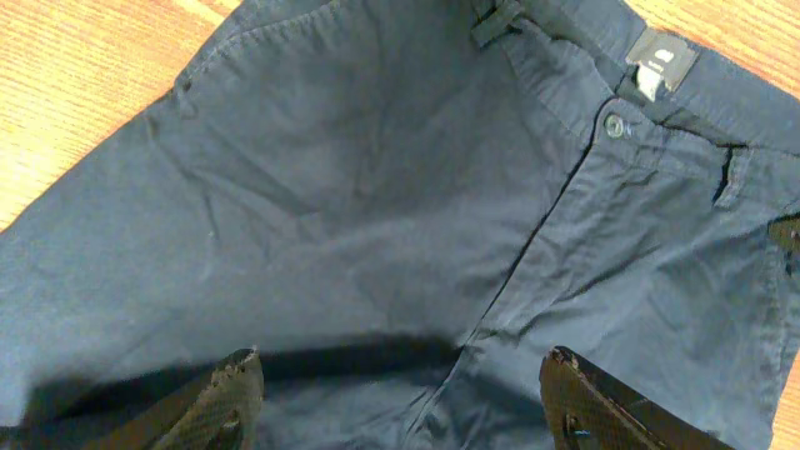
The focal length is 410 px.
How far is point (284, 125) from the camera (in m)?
0.259
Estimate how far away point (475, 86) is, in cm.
27.3
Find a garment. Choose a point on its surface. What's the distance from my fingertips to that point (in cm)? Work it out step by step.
Where the fingertips would meet: at (399, 369), depth ≈ 9.5 cm
Garment: at (379, 206), depth ≈ 27.3 cm
Ahead = object depth - fingertip depth = 27.3 - 9.5 = 17.8 cm
Right of the fingertips ≈ -1.5 cm
Down from the fingertips ≈ -4.6 cm
Straight-line distance = sqrt(ahead^2 + right^2 + down^2) = sqrt(17.8^2 + (-1.5)^2 + (-4.6)^2) = 18.4 cm
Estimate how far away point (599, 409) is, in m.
0.074
